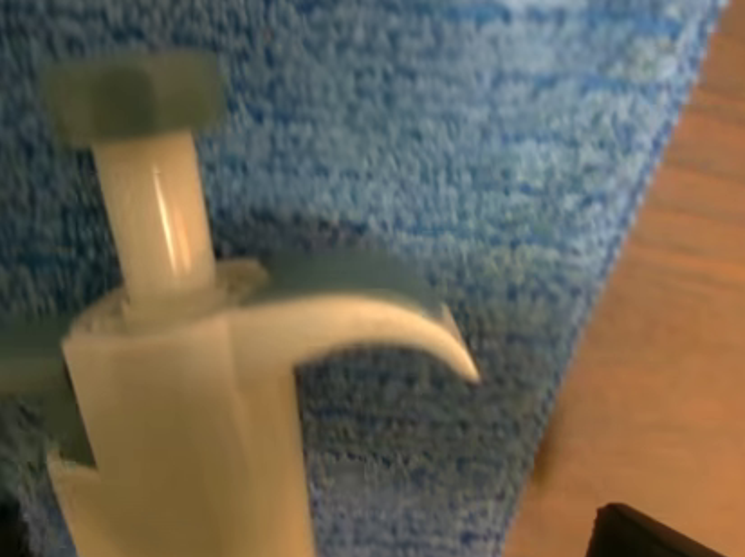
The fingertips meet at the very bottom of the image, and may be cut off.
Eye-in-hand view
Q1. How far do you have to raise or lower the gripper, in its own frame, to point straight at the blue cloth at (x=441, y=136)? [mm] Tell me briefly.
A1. Shift 64 mm up.

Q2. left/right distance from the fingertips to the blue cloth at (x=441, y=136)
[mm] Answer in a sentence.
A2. Compared with the fingertips, the blue cloth at (x=441, y=136) sits off to the side by 18 mm right.

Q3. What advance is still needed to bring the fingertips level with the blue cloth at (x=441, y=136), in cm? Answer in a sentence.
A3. Ignoring sideways offset, the blue cloth at (x=441, y=136) is ahead of the fingertips along the gripper's pointing direction by 0.7 cm.

